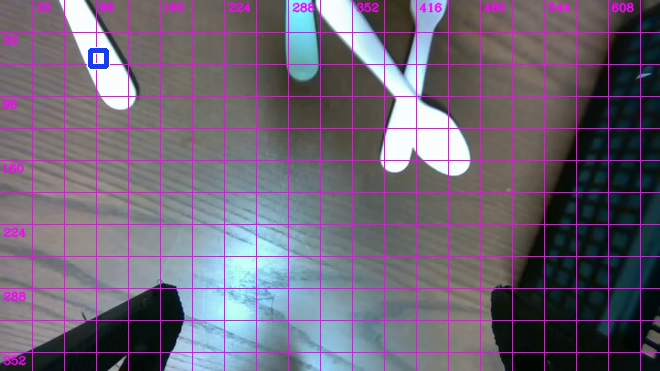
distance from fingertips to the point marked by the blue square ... 233 mm
